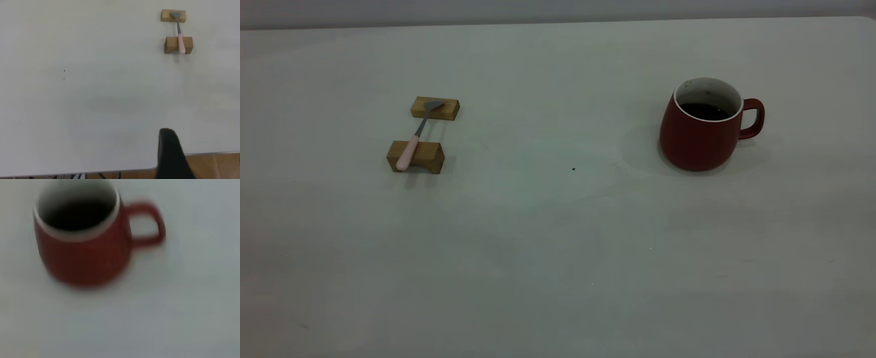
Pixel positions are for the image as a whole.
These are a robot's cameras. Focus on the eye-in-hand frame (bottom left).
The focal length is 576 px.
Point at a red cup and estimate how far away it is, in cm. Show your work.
Position in the image: (80, 253)
Edges: (57, 181), (124, 269)
Span in the image = √((124 - 57)² + (269 - 181)²) = 111 px
Physical span ≈ 11.2 cm
Depth = focal length · physical span / span in the image = 576 · 11.2 / 111 = 58.1 cm
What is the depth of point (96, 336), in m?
0.571
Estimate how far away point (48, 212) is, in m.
0.552
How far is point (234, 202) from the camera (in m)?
0.669
